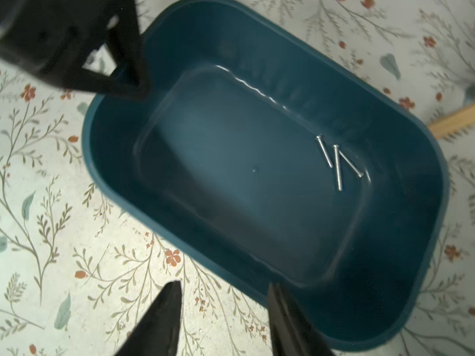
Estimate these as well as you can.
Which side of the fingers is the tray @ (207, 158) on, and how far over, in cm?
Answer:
Estimate: 2.3 centimeters to the left.
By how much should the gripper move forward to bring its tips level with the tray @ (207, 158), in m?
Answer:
0.139 meters or so.
